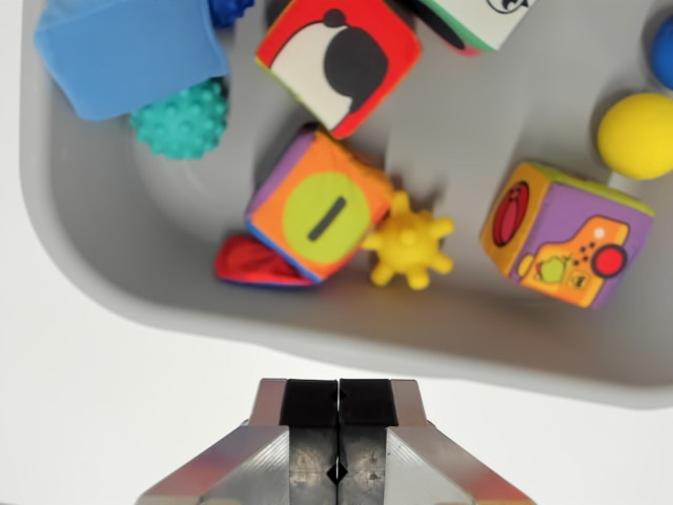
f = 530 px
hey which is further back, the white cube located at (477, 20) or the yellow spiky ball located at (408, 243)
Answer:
The yellow spiky ball sits farther back.
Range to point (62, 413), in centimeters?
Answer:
About 51 centimeters.
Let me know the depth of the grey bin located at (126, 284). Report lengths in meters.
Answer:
I'd say 0.36 meters.
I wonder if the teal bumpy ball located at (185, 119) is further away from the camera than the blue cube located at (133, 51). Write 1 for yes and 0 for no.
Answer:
1
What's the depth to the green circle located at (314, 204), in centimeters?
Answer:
Around 37 centimeters.
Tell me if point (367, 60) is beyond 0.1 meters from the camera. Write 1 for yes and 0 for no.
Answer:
1
